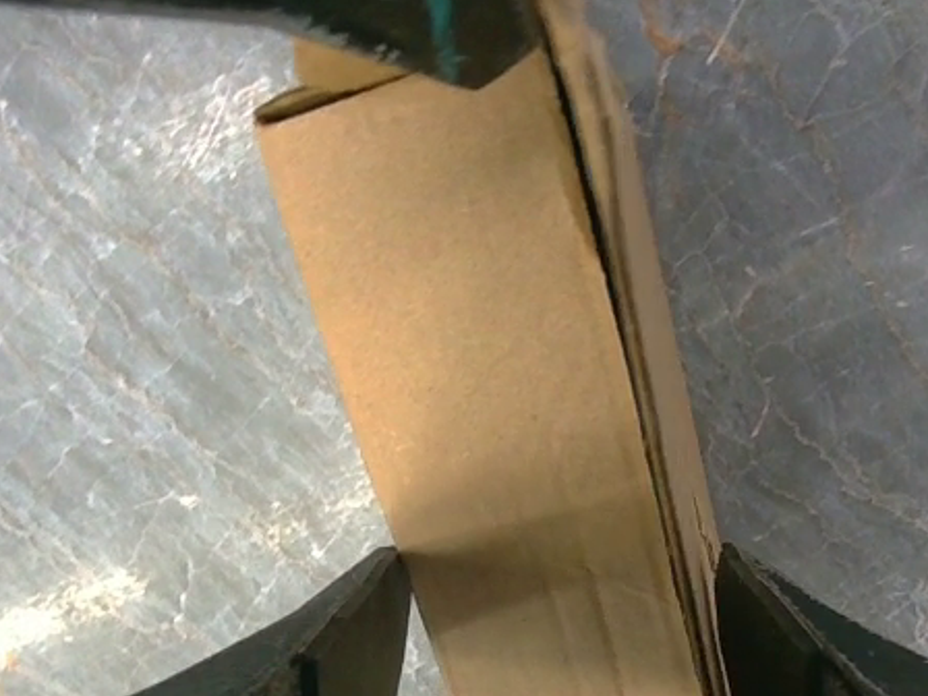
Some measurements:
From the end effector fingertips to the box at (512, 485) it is 3 cm.
